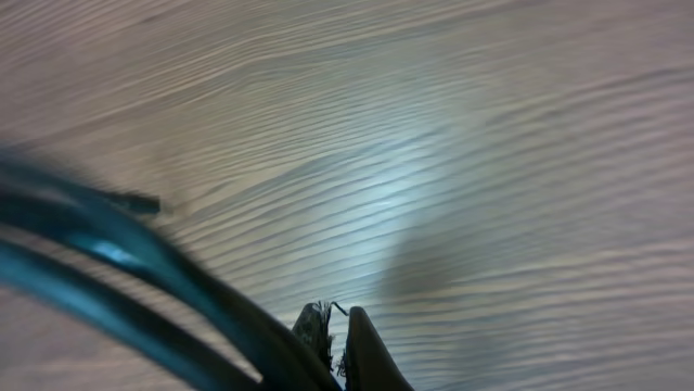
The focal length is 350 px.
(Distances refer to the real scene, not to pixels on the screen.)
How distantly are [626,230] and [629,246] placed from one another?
0.036 feet

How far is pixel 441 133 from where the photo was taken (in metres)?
0.281

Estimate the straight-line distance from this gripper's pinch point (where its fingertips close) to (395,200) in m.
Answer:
0.194

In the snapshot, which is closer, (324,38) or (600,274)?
(600,274)

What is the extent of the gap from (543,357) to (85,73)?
1.559ft

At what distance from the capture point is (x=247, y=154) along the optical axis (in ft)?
1.006

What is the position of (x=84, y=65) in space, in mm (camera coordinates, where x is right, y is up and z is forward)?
(-258, 127, 345)

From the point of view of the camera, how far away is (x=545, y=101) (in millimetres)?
271

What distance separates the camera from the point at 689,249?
0.245 meters

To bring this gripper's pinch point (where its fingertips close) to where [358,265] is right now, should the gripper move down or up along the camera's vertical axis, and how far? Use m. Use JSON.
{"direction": "down", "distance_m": 0.023}

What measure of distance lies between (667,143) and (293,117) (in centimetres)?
28.5

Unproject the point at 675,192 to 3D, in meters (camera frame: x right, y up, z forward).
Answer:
(0.238, 0.001, 0.250)

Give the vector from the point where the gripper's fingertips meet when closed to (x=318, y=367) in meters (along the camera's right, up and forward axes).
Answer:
(-0.004, 0.004, -0.033)

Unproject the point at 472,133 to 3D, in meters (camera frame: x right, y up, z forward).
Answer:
(0.101, 0.048, 0.277)

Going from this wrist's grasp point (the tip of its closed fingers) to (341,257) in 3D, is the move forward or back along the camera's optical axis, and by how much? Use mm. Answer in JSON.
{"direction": "forward", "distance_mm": 189}

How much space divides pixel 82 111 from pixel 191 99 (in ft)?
0.382

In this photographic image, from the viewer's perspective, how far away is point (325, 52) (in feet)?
1.000

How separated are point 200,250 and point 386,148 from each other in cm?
18.2

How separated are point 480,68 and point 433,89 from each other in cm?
4.1

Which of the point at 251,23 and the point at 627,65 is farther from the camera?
the point at 251,23

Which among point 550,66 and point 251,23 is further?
point 251,23

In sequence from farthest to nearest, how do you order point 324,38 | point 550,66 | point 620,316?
point 324,38
point 550,66
point 620,316

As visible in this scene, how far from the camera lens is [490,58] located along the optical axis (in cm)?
28.1

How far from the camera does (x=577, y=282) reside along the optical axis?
25.4 centimetres

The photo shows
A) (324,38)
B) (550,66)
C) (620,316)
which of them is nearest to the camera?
(620,316)

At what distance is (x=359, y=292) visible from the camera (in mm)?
279

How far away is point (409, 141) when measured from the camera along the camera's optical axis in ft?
0.935
